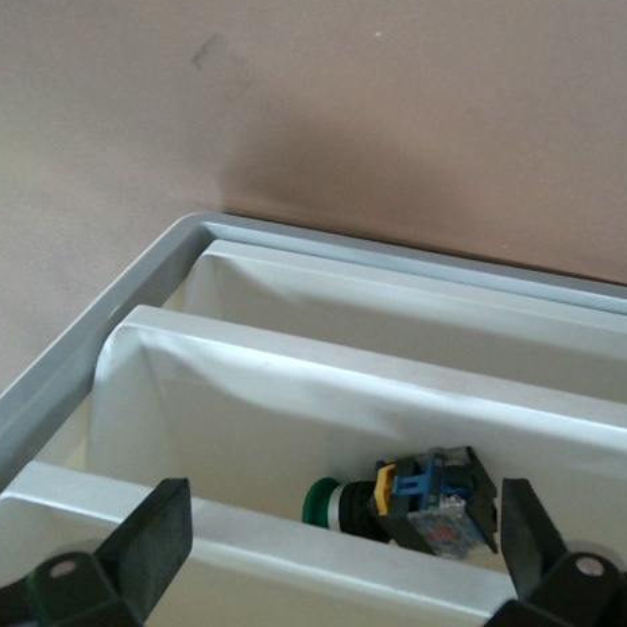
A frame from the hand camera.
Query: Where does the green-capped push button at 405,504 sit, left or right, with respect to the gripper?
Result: Hmm, right.
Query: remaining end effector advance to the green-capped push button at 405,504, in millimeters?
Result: 38 millimeters from the fingertips.
